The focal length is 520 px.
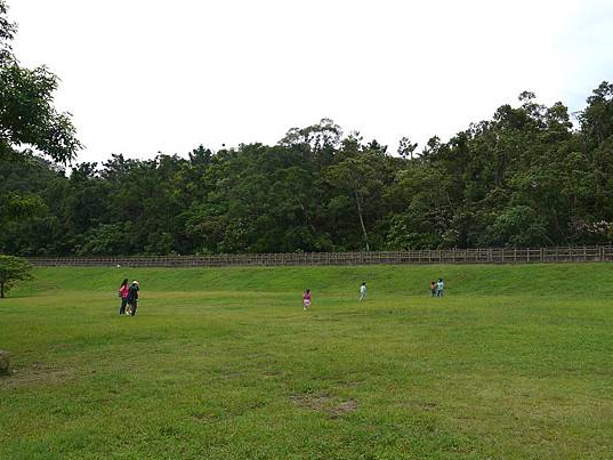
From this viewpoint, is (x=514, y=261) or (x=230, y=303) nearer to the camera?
(x=230, y=303)

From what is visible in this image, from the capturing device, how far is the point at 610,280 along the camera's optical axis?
33135mm

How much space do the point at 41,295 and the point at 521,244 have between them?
46.8 meters

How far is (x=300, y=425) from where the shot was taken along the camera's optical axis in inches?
281

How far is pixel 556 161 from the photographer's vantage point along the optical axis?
54.1m

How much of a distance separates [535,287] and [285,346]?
2593 cm

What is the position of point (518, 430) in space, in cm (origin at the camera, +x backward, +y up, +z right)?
(-680, -261, 276)

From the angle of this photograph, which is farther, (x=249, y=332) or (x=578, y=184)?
(x=578, y=184)

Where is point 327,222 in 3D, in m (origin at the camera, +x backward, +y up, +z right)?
(-76.20, 1.16, 2.99)

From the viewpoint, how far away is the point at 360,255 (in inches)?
2124

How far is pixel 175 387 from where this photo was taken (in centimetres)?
930

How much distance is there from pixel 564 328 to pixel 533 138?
50063mm

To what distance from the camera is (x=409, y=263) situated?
49.5 meters

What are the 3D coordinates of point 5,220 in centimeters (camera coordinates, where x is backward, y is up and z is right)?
(-1327, 23, -774)

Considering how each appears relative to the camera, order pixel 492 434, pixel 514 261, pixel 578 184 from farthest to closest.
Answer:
pixel 578 184 > pixel 514 261 > pixel 492 434

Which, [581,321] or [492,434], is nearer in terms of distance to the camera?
[492,434]

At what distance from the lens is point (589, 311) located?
21.0 metres

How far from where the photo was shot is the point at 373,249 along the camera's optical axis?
69448 millimetres

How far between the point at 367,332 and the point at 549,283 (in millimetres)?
23267

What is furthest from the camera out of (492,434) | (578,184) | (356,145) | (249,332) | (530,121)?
(356,145)

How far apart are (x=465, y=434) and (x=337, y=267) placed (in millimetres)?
43966

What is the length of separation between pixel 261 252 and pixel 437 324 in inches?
2223

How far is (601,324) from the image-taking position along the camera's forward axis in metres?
16.7
